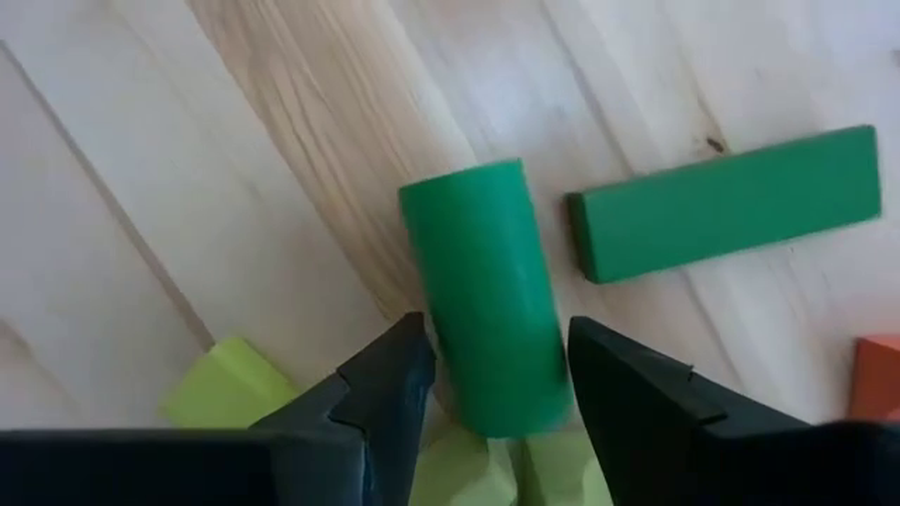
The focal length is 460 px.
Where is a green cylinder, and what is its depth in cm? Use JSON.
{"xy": [467, 208], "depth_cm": 9.3}
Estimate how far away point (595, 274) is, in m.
0.11
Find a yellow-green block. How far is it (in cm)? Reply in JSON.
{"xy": [232, 388], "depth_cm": 11.4}
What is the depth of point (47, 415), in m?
0.13
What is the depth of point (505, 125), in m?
0.12
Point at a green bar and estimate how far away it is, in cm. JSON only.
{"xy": [713, 208], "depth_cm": 10.9}
